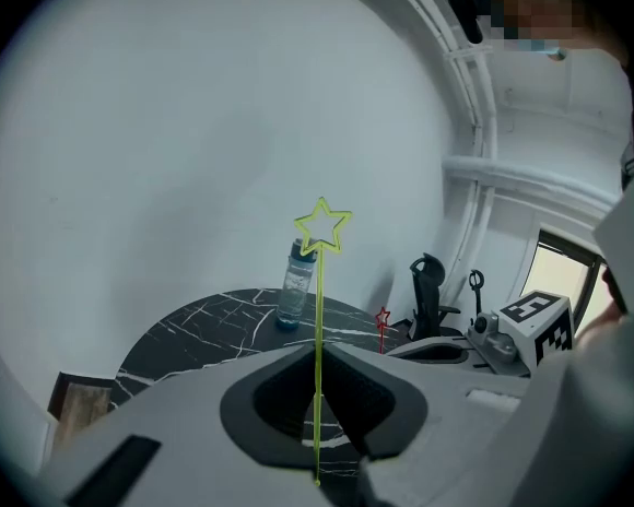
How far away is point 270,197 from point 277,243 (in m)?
0.196

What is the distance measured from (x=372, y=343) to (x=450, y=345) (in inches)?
14.87

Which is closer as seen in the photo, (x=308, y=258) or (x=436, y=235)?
(x=308, y=258)

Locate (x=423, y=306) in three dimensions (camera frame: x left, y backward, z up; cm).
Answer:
(-77.2, -103.9, -38.0)

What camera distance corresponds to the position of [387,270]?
4.261ft

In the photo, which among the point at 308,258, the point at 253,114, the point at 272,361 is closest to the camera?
the point at 272,361

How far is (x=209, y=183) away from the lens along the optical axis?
1.581 ft

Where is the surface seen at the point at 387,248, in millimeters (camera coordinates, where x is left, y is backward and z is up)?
(-536, -1199, 40)

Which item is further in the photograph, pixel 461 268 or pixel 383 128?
pixel 461 268

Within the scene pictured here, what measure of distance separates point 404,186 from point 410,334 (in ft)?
3.715

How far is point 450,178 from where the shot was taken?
60.17 inches

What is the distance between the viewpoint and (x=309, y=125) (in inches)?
24.17

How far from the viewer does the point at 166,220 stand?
0.432 metres

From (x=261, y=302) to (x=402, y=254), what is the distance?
1.254 m

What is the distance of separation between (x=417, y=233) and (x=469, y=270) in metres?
0.733

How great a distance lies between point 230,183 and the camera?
527 millimetres

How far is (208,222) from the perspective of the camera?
1.710 feet

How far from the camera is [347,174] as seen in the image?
0.801 m

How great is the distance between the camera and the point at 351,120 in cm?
70.6

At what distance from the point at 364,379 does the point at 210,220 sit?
634 millimetres

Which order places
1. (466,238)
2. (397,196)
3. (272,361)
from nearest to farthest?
(272,361)
(397,196)
(466,238)

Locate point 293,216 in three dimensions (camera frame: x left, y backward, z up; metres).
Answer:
(0.104, -0.717, 0.162)
